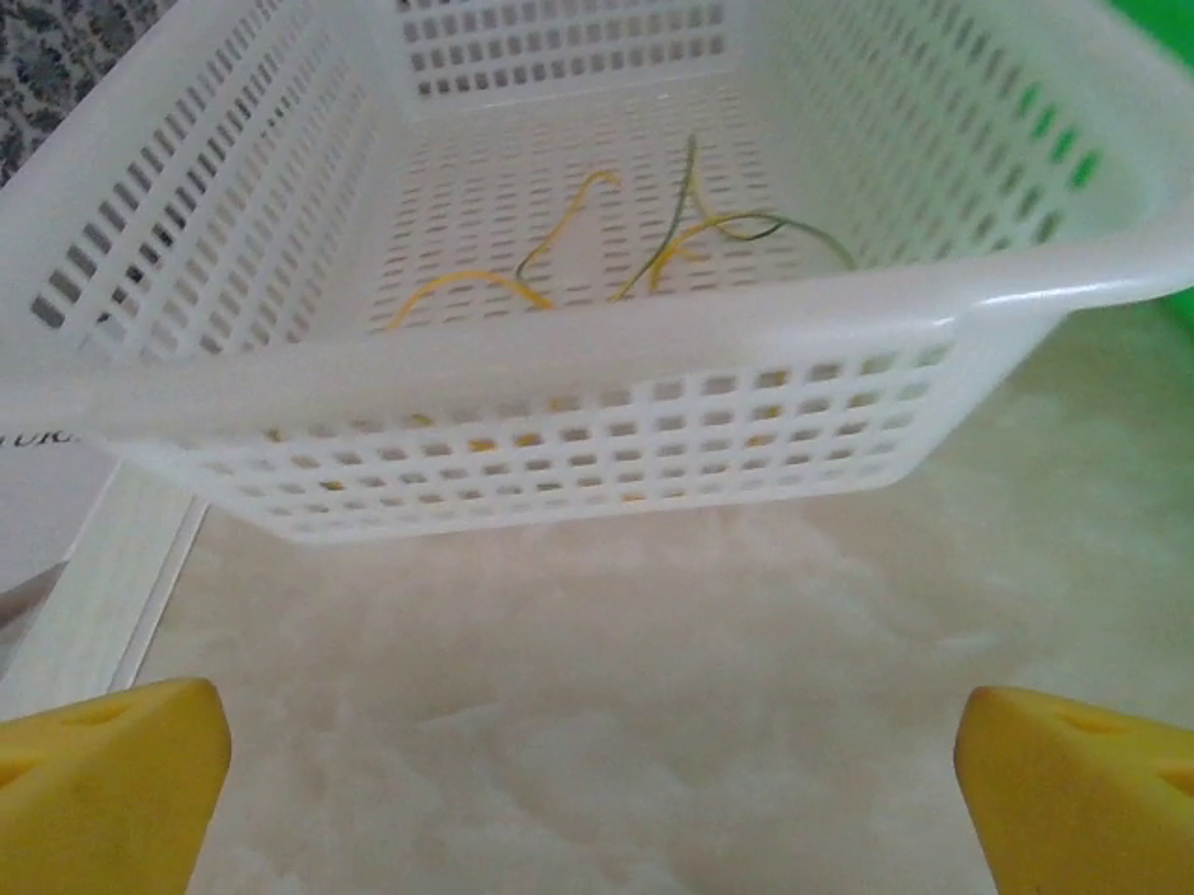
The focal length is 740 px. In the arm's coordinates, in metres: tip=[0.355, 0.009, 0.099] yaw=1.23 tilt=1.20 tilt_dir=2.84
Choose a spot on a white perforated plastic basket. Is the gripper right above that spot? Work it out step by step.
White perforated plastic basket: at (562, 439)
Going straight down, the gripper lands at: (632, 884)
Gap right in the picture ≈ -0.009 m
Gap up in the picture ≈ 0.073 m
Picture right, in the arm's axes = (cos(yaw), sin(yaw)) = (cos(1.23), sin(1.23)) = (0.334, 0.942)
Picture up, in the arm's axes = (-sin(yaw), cos(yaw)) = (-0.942, 0.334)
Move = gap right × picture right + gap up × picture up = -0.009 × (0.334, 0.942) + 0.073 × (-0.942, 0.334) = (-0.072, 0.016) m
Target = tip + move = (0.355, 0.009) + (-0.072, 0.016) = (0.283, 0.025) m
Distance to move = √((-0.072)² + 0.016²) = 0.074 m
Lined up (within 0.02 m)? 0.074 ≥ 0.02, so no
